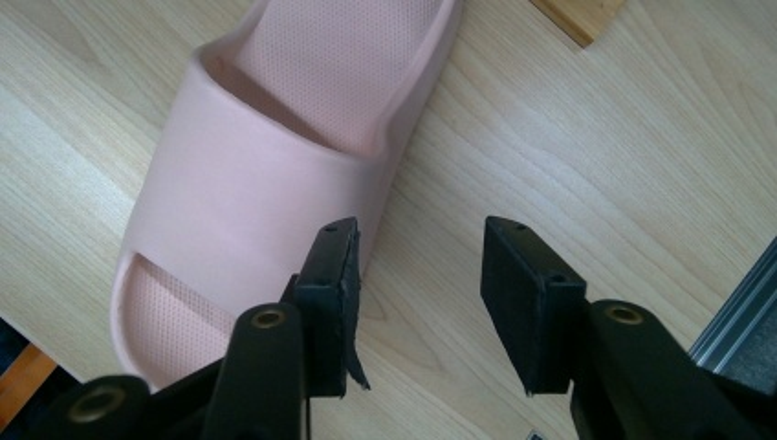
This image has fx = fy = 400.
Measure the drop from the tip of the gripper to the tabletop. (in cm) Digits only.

9.6

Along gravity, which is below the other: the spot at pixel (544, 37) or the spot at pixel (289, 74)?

spot at pixel (544, 37)

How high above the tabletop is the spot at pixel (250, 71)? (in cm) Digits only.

2.8

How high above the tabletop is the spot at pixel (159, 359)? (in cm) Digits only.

3.4

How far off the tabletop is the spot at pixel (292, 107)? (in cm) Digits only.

2.4

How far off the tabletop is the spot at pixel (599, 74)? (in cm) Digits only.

0.0

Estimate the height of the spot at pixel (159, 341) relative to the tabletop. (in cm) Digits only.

3.1

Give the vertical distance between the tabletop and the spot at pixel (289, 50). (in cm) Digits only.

2.8

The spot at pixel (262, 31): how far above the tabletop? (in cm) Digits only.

2.8

